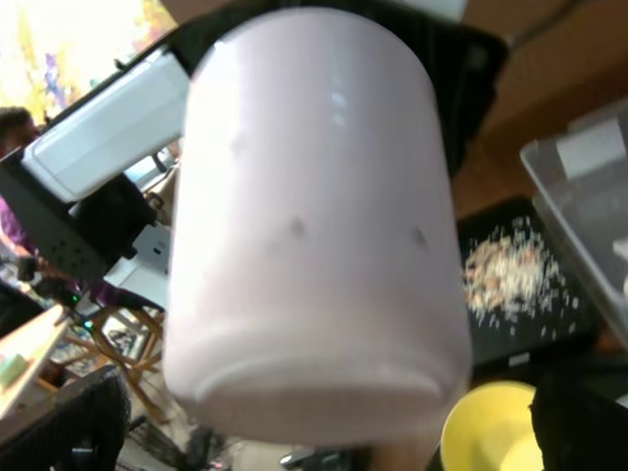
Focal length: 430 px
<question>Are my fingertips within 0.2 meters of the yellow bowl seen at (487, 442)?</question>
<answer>No</answer>
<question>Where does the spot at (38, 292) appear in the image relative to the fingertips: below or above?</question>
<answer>Above</answer>
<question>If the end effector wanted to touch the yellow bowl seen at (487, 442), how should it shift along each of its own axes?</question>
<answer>Right by 0.166 meters / down by 0.313 meters / forward by 0.243 meters</answer>
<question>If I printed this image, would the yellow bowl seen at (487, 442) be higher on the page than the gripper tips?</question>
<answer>No</answer>
